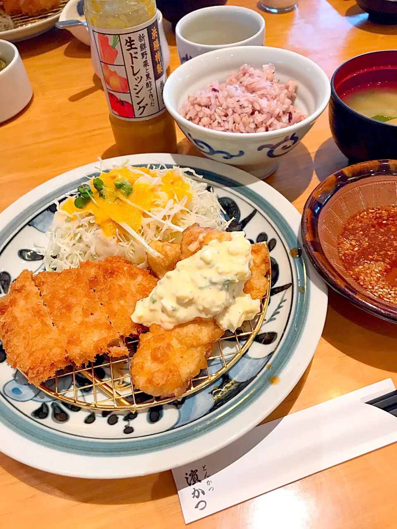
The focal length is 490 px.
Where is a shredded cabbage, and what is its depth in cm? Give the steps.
Pixel: (135, 246)
Opposite edges: (43, 252), (216, 200)
Size in pixels = sqrt((216 - 43)^2 + (252 - 200)^2) = 181 px
Real size: about 13.5 cm
Depth = focal length * real size / size in pixels = 490 * 13.5 / 181 = 36.5 cm
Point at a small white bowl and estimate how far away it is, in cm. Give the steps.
Pixel: (258, 143)
Opposite edges: (166, 106), (326, 103)
Size in pixels = sqrt((326 - 166)^2 + (106 - 103)^2) = 160 px
Real size: about 12.5 cm
Depth = focal length * real size / size in pixels = 490 * 12.5 / 160 = 38.3 cm
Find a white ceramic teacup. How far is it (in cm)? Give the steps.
Pixel: (217, 29)
Opposite edges: (176, 38), (264, 22)
Size in pixels = sqrt((264 - 176)^2 + (38 - 22)^2) = 89 px
Real size: about 8.3 cm
Depth = focal length * real size / size in pixels = 490 * 8.3 / 89 = 45.7 cm
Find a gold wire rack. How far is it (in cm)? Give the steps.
Pixel: (119, 381)
Opposite edges: (49, 395), (259, 330)
Size in pixels = sqrt((259 - 49)^2 + (395 - 330)^2) = 220 px
Real size: about 13.6 cm
Depth = focal length * real size / size in pixels = 490 * 13.6 / 220 = 30.3 cm
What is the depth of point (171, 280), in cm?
29.4
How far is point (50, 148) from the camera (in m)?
0.467
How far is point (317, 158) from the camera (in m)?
0.428
